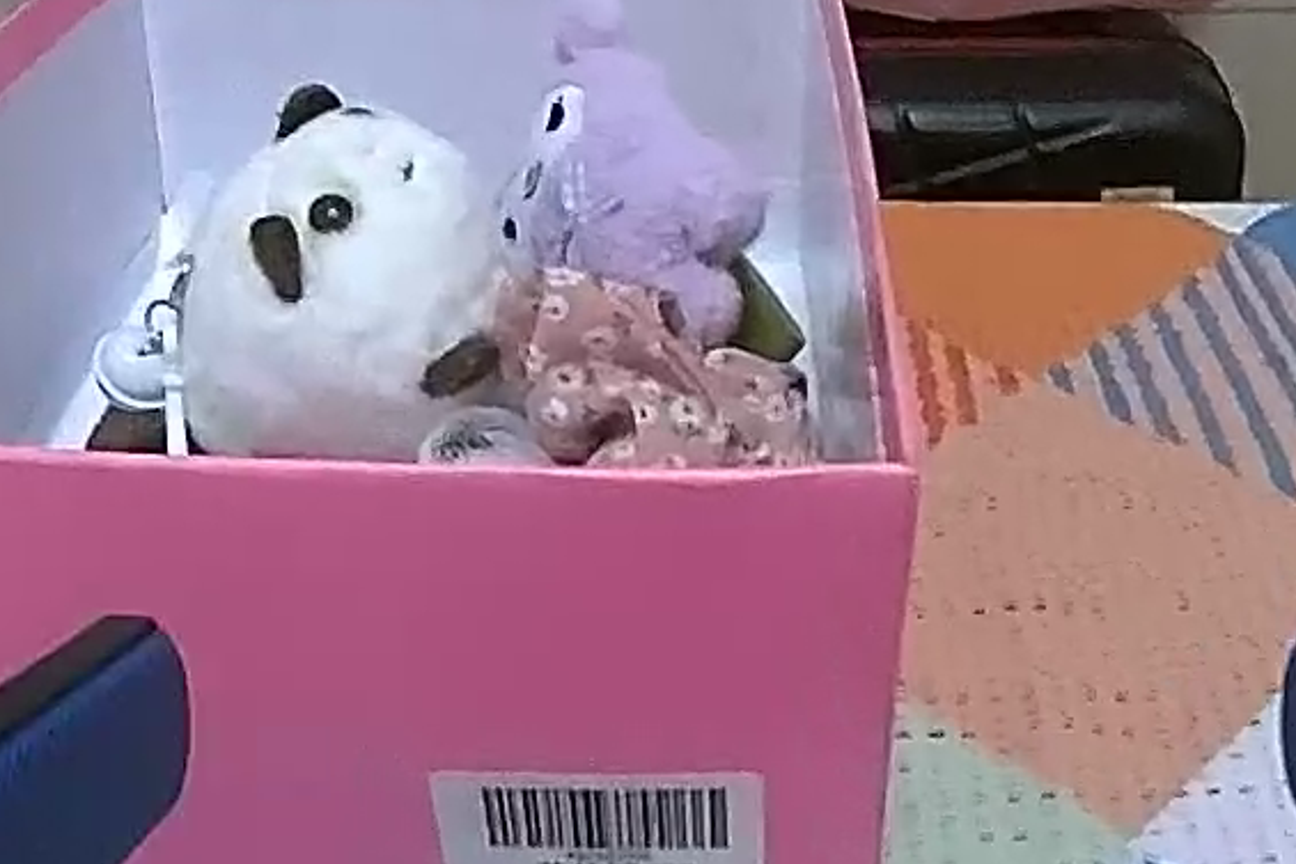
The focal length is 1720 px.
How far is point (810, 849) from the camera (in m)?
0.253
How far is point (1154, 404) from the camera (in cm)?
45.3
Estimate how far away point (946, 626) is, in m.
0.369
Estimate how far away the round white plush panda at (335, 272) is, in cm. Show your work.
True span: about 6.7 cm
Endpoints: (189, 267), (501, 279)
Span in pixels = sqrt((501 - 189)^2 + (279 - 267)^2) = 312 px
Distance from the camera = focal length * true span / span in pixels = 1720 * 6.7 / 312 = 36.9 cm
